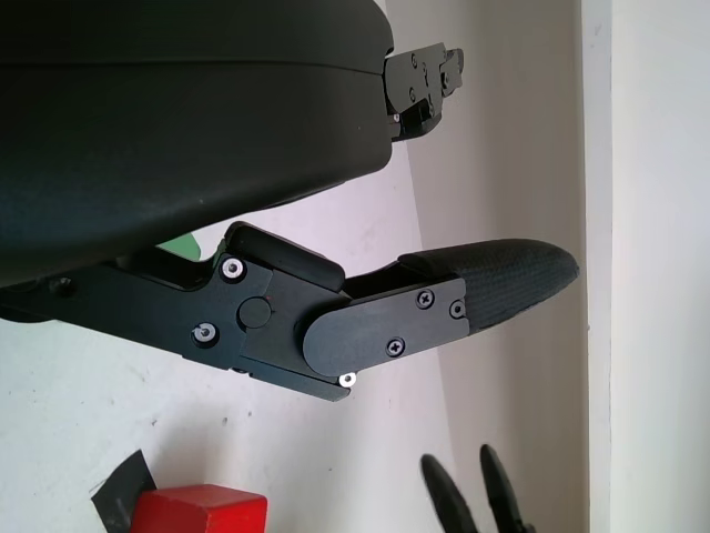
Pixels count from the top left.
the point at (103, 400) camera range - 7.3 inches
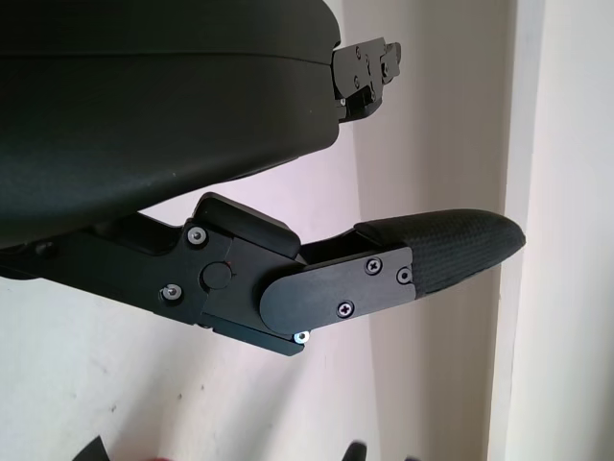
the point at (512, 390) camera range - 26.0 inches
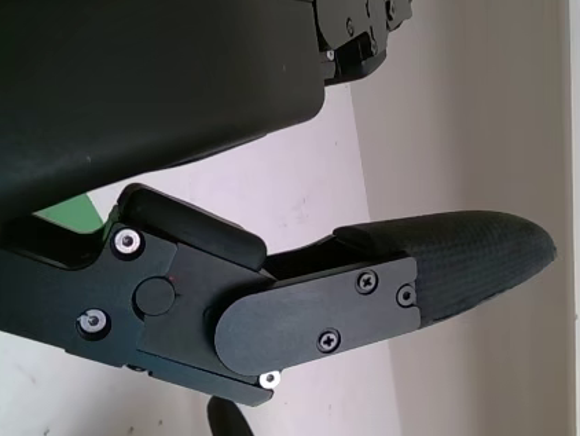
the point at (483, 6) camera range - 21.3 inches
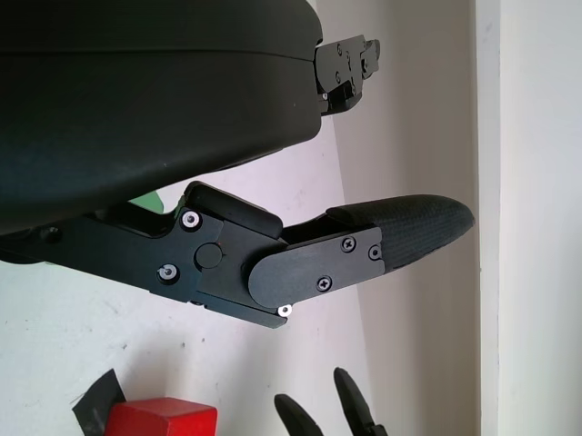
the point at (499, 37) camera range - 18.9 inches
